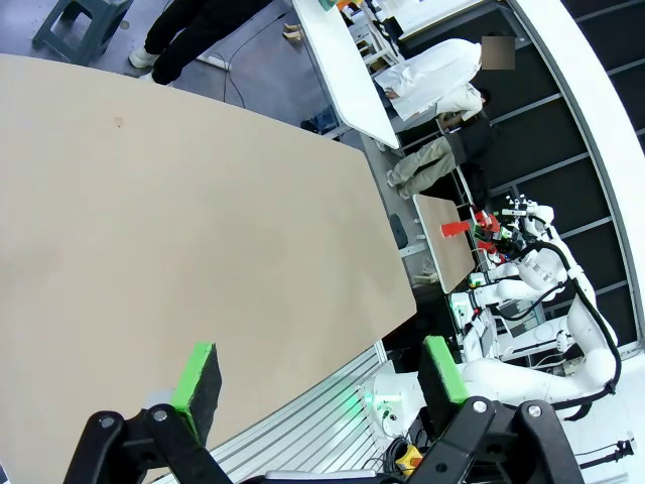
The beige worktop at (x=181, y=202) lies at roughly 21 in from the camera.
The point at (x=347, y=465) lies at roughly 33 in from the camera.
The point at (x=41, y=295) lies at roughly 13 in from the camera.
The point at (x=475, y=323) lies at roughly 90 in from the camera.
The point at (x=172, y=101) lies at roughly 23 in from the camera.
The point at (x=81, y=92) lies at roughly 17 in from the camera.
